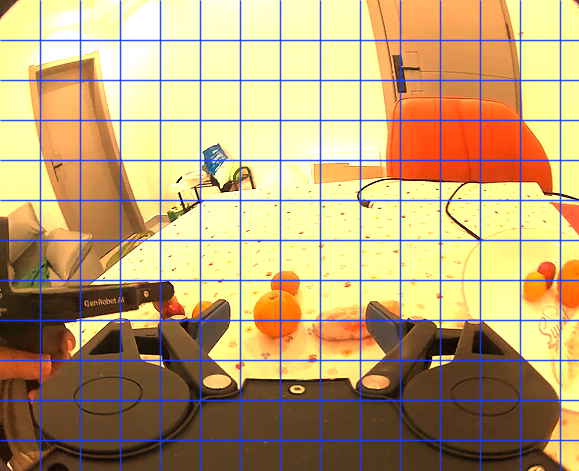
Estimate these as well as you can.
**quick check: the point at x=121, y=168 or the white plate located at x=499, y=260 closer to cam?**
the white plate located at x=499, y=260

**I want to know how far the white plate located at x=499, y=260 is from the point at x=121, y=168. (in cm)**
285.8 cm

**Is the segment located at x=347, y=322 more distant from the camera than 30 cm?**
no

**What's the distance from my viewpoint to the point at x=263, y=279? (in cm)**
28.8 cm

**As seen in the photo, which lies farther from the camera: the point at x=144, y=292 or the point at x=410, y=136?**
the point at x=410, y=136

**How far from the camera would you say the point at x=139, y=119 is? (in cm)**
209.0 cm

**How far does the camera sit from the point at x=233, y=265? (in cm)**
32.5 cm

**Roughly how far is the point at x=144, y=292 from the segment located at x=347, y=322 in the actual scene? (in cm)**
16.4 cm

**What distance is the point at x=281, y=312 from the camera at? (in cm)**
20.2 cm

